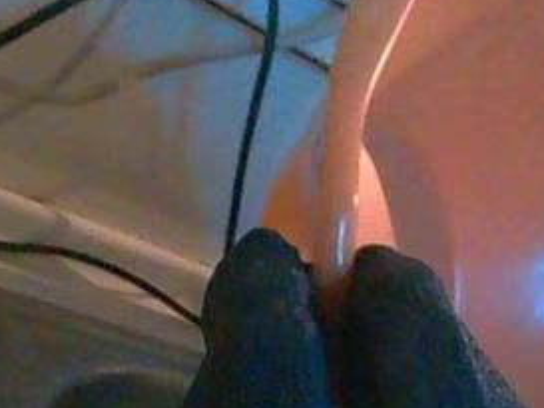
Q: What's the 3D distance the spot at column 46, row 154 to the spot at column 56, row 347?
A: About 13.2 centimetres
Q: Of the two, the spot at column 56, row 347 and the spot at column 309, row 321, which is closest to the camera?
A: The spot at column 309, row 321
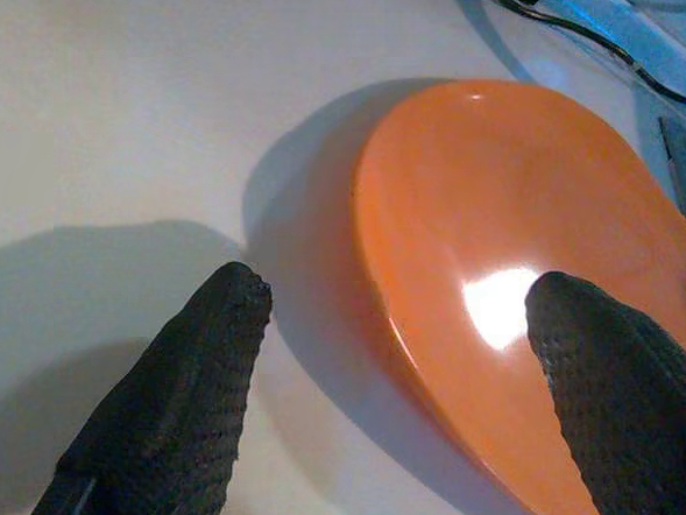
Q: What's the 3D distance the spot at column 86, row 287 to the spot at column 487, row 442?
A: About 11.0 centimetres
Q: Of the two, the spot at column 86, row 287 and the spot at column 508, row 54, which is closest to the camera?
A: The spot at column 86, row 287
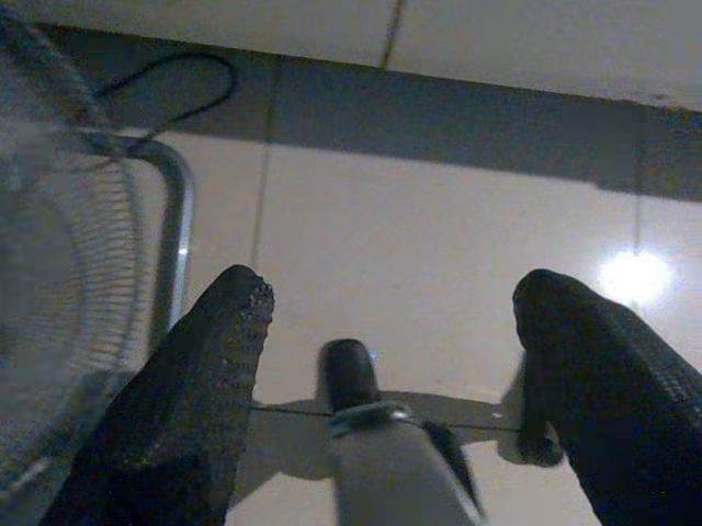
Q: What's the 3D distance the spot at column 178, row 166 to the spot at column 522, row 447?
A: About 62.3 centimetres
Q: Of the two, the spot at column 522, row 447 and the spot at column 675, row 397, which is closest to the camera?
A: The spot at column 675, row 397
